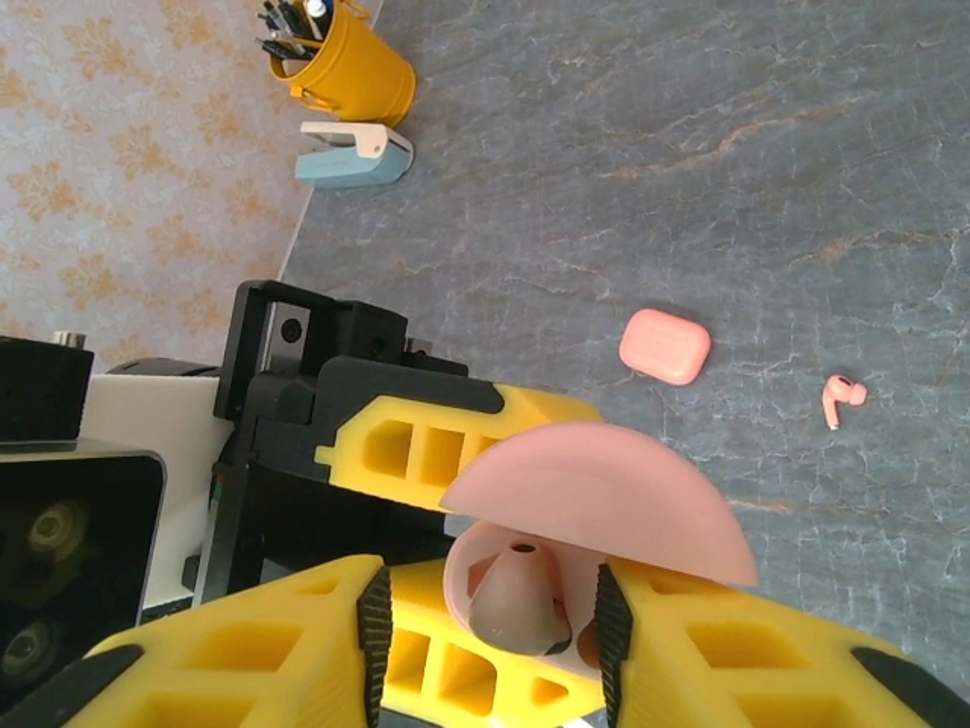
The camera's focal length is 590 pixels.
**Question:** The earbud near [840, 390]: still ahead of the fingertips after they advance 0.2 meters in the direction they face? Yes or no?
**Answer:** yes

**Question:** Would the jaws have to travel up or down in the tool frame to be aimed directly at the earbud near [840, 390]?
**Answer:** down

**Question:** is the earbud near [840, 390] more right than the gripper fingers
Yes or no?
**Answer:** yes

